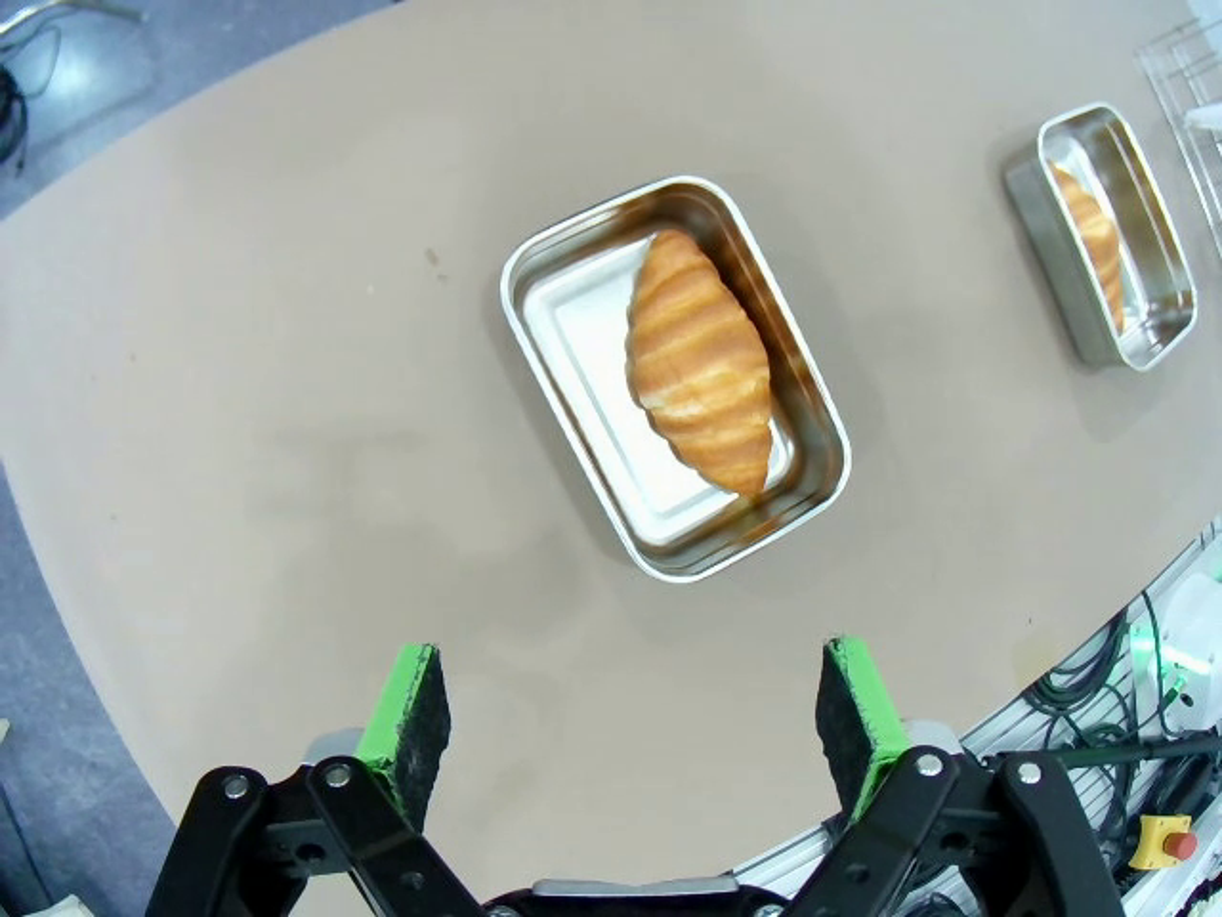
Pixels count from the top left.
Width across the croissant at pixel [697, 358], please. About 7 centimetres.
